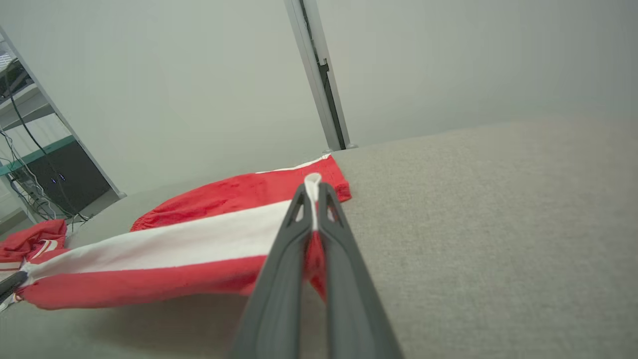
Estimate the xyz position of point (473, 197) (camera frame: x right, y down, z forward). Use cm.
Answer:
(16.0, 2.1, 24.8)

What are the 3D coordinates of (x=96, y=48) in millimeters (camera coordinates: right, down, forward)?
(-707, -415, 753)

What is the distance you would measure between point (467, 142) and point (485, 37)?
38.6 cm

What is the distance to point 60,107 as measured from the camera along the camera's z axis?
2.924 feet

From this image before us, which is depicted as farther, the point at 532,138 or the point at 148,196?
the point at 148,196

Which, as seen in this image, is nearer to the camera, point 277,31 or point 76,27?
point 277,31

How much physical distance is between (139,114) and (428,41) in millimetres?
944

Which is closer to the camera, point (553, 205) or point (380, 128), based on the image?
point (553, 205)

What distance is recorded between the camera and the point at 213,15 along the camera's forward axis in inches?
25.74

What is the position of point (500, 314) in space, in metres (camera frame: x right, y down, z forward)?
(0.120, 0.090, 0.154)

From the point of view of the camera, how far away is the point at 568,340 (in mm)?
132

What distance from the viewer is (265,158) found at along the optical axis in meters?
0.847

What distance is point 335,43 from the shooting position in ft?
2.081

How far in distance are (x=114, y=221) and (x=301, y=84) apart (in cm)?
55.5

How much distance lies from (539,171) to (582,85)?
21.40 inches

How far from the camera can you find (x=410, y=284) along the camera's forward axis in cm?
18.9

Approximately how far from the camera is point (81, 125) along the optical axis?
92.3 centimetres

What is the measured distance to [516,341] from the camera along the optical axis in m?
0.140

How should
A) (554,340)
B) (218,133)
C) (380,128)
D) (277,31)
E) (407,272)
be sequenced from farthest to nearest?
(218,133) > (380,128) > (277,31) > (407,272) > (554,340)

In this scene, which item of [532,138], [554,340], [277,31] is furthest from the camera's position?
[277,31]

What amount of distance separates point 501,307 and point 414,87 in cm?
60.3

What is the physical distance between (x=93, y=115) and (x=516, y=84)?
1364mm

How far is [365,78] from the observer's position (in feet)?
2.170
